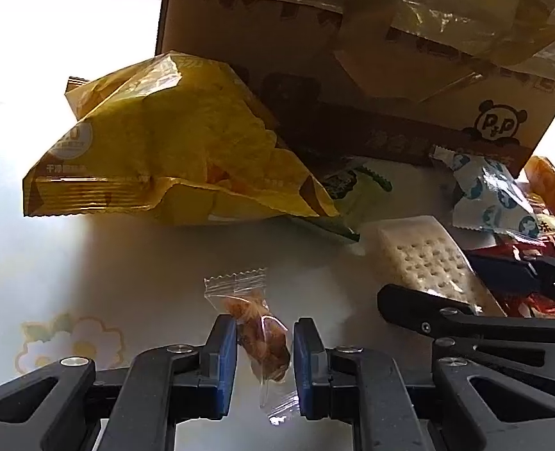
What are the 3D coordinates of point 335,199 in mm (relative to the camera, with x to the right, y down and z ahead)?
(31, -14, 259)

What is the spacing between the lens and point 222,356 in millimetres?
108

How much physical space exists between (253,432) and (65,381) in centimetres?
10.6

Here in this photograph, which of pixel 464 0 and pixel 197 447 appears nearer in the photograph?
pixel 197 447

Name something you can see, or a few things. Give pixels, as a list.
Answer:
- small clear-wrapped candy (262, 346)

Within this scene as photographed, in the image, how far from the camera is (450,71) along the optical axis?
0.277 m

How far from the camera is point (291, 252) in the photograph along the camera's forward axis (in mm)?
247

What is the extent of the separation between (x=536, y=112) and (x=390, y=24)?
0.479ft

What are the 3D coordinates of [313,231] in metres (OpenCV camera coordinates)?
(0.019, 0.003, 0.260)

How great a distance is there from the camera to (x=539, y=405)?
0.074 m

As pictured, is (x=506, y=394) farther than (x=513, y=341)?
No

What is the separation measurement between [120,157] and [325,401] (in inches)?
4.89

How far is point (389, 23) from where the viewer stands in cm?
24.9

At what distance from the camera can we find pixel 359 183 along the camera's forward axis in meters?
0.279

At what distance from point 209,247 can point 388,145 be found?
0.503 feet

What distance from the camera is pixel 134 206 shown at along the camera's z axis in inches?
7.03

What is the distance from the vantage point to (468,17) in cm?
25.0

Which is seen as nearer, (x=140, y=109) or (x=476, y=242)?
(x=140, y=109)
